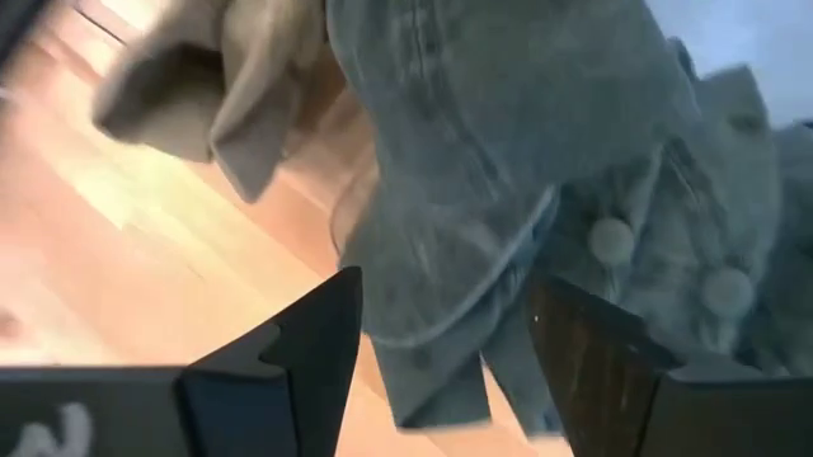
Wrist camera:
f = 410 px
For a two-finger grasp, how wide is the button at (x=727, y=284)?
1.8 centimeters
From this vantage point, how far off is the button at (x=727, y=284)?
A: 15.2 centimeters
B: 24.6 centimeters
C: 39.5 centimeters
A: 15.2 centimeters
